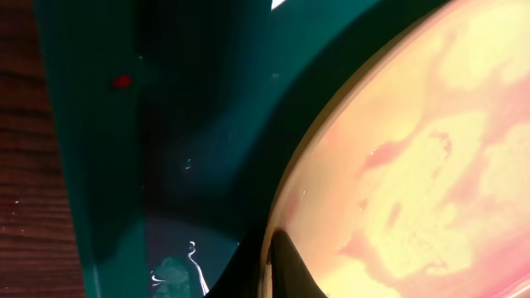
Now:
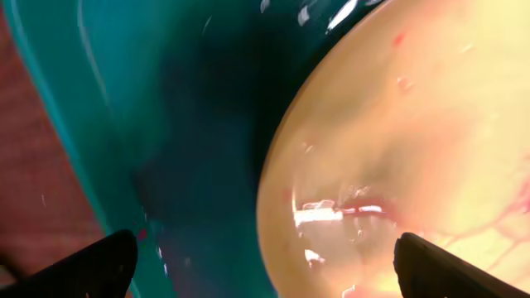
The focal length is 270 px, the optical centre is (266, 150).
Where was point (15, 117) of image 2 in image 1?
out of view
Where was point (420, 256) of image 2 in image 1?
on the gripper
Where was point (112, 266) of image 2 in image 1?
on the gripper
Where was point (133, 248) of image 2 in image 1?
on the gripper
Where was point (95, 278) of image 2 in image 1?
on the gripper
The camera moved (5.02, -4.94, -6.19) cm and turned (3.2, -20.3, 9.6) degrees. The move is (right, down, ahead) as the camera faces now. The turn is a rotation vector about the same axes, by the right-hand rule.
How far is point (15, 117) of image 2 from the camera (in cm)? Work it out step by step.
Match in image 1: out of view, so can't triangulate
Depth ≈ 12.2 cm
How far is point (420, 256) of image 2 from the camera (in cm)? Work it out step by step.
Match in image 1: it moves with the camera, so can't triangulate
Depth ≈ 8.1 cm
